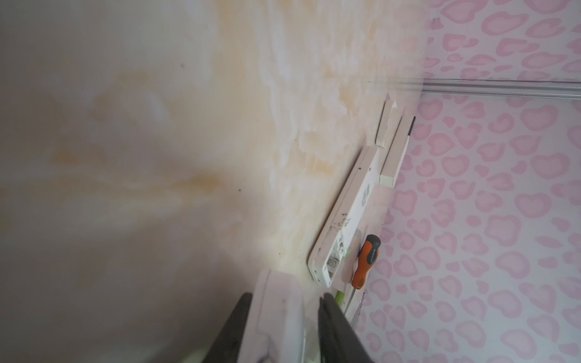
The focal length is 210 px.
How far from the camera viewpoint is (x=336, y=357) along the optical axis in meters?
0.07

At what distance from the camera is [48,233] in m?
0.04

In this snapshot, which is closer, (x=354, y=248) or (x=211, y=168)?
(x=211, y=168)

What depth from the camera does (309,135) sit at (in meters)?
0.12

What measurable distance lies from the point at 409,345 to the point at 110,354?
950mm

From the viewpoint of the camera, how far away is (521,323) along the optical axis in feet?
2.02

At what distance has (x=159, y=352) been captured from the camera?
2.79 inches

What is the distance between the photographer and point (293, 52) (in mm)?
94

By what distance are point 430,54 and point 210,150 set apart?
2.481ft

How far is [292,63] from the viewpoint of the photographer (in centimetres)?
9.5

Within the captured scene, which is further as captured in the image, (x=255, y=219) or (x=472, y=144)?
(x=472, y=144)

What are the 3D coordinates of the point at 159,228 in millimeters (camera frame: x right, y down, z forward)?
(-38, 13, 61)

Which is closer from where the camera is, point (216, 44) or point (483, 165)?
point (216, 44)

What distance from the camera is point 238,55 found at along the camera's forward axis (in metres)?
0.07

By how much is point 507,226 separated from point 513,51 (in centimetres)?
44.4

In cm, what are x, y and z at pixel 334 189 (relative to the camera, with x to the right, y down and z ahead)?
(3.9, 0.7, 19.1)

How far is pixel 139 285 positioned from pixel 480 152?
0.90 meters

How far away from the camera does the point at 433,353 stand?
0.70 metres

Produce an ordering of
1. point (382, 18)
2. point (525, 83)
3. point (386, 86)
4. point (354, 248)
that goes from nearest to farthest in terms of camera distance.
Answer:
point (382, 18)
point (386, 86)
point (354, 248)
point (525, 83)

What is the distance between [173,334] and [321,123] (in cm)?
12.0

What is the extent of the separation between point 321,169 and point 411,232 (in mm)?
748

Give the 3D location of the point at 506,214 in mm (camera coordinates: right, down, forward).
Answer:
(641, 93, 645)

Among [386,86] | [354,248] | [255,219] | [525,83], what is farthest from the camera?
[525,83]
